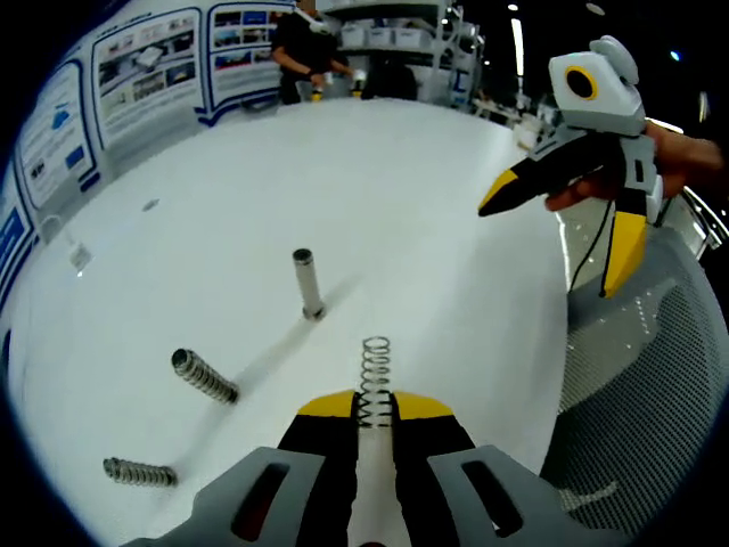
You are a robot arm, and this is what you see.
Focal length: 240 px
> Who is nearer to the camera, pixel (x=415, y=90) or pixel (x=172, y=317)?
Of pixel (x=172, y=317) and pixel (x=415, y=90), the one nearer the lens is pixel (x=172, y=317).
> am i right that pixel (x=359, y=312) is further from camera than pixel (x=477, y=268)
No
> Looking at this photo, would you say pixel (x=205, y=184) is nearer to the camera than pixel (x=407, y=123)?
Yes
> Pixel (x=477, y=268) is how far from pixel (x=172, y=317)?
A string stretched from pixel (x=172, y=317) to pixel (x=477, y=268) would measure 0.285 m.
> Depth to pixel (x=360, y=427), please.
As far as I can tell, pixel (x=360, y=427) is 0.122 m from the camera.
